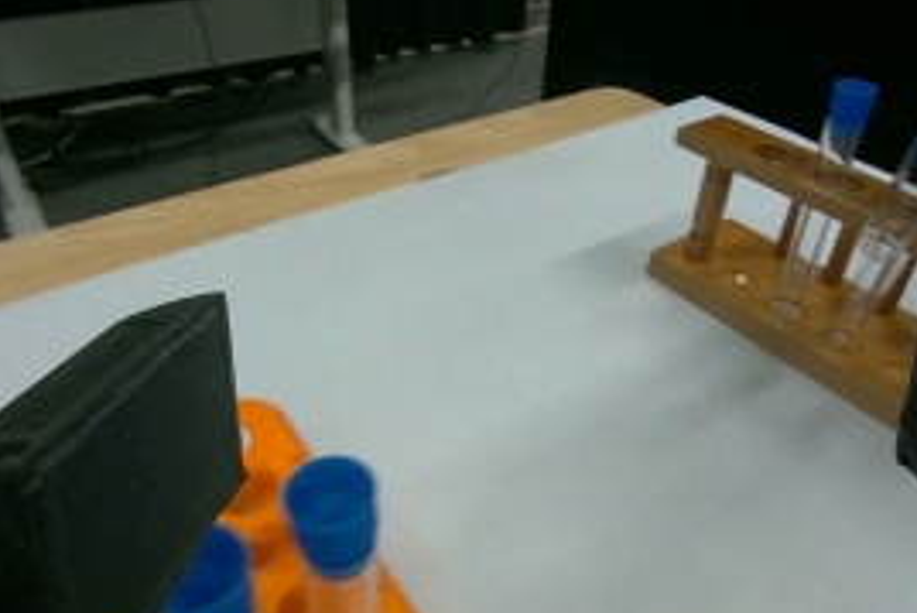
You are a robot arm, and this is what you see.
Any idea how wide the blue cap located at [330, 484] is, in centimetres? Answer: Approximately 1.4 cm.
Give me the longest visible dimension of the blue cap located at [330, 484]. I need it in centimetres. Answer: Approximately 2.1 cm.
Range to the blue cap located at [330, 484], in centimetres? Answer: Approximately 13.2 cm.
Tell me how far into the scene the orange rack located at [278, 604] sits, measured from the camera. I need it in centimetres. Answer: Approximately 18.8 cm.
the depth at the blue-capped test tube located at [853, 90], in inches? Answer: Approximately 11.7 in.
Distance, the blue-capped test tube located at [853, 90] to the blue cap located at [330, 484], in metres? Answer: Approximately 0.265 m.
